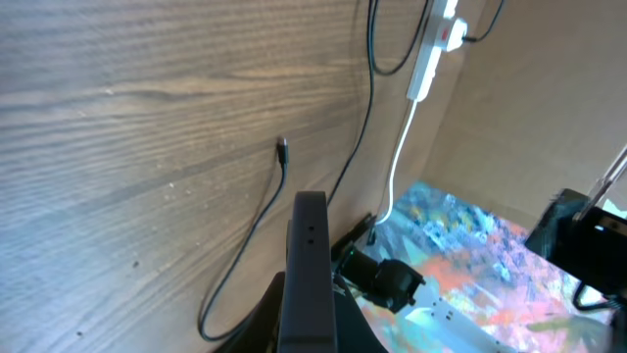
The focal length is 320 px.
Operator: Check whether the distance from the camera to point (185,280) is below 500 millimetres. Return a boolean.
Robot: True
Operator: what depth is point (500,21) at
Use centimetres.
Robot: About 79.9 centimetres.
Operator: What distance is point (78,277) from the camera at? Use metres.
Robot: About 0.222 metres.
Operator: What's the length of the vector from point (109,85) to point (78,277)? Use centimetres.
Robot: About 13.7 centimetres.
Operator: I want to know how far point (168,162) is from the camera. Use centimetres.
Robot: About 24.2 centimetres.
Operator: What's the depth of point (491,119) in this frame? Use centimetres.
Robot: About 88.2 centimetres.
